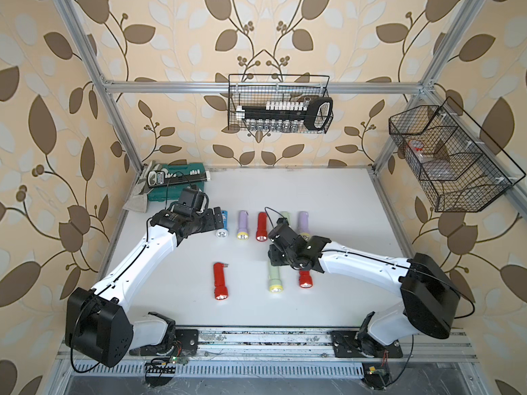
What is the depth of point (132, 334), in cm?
45.7
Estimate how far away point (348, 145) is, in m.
1.141
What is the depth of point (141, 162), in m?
1.251
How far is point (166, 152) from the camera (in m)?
1.202
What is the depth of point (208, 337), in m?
0.772
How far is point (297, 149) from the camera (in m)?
1.179
